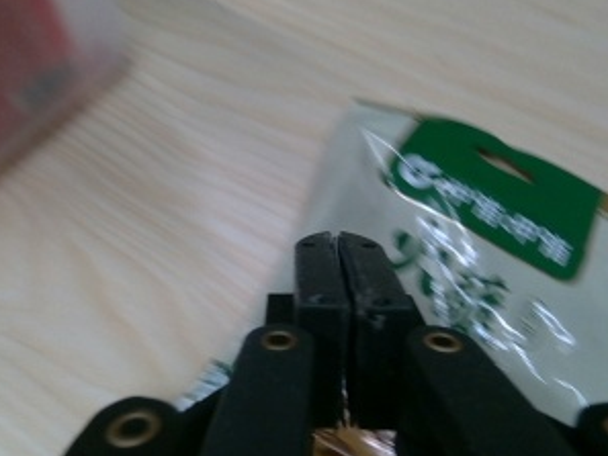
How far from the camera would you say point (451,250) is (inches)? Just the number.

5.5

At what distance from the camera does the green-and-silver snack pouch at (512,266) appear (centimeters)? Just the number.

13.9

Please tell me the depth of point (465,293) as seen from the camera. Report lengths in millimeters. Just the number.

139

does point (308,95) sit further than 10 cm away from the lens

yes

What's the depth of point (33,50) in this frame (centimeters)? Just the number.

15.8

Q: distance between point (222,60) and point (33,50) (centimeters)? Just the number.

8.0

